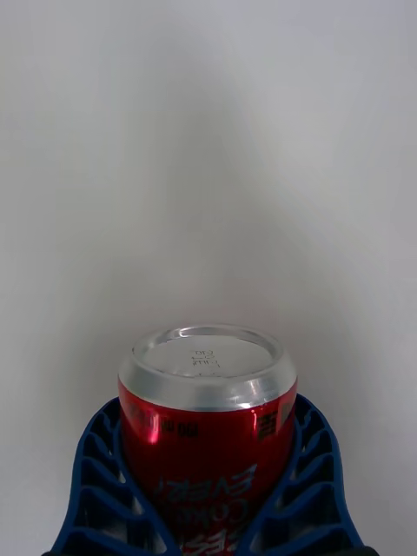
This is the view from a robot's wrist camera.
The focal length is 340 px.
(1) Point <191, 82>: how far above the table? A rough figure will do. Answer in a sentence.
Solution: Relative to the table, the height of point <191, 82> is 0 cm.
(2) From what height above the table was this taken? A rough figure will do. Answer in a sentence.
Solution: The camera is 14 cm above the table.
